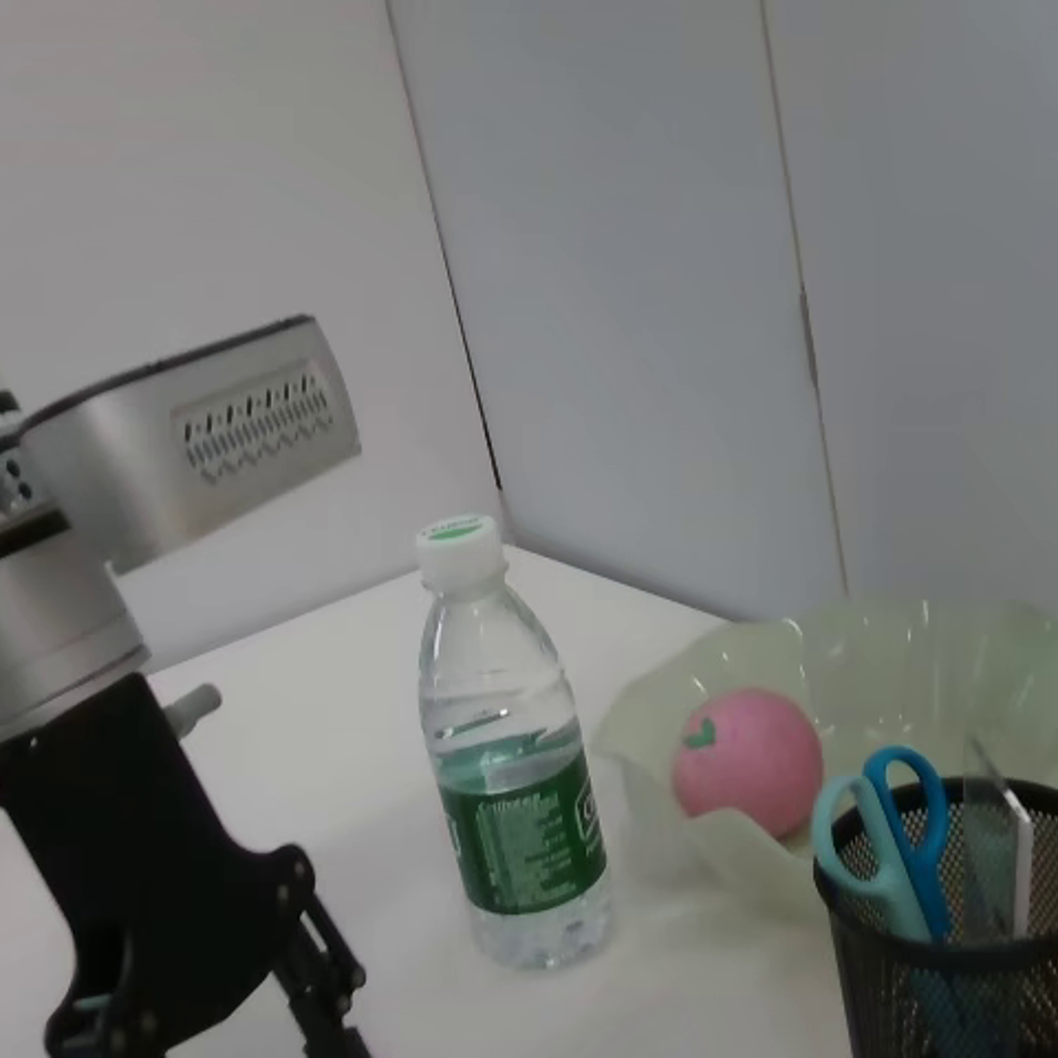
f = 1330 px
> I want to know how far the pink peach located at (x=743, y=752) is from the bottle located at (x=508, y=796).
11.1 centimeters
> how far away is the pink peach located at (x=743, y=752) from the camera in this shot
55.4 centimeters
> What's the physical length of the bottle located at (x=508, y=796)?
18.1 centimeters
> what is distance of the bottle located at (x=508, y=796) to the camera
49.9 centimeters
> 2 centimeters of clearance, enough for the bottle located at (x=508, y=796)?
Nope
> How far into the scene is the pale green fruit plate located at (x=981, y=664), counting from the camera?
60.8 centimeters
